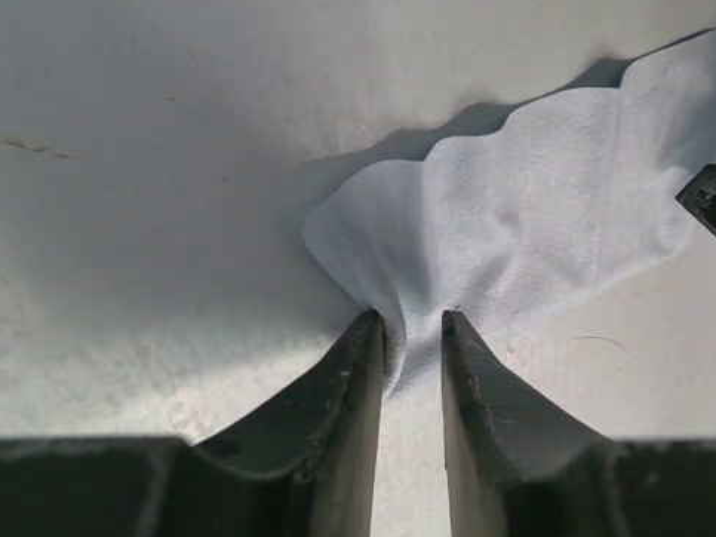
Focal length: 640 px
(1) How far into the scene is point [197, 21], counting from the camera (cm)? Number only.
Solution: 9.8
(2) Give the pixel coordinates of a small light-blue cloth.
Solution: [538, 201]
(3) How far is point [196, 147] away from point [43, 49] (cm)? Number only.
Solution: 2.7
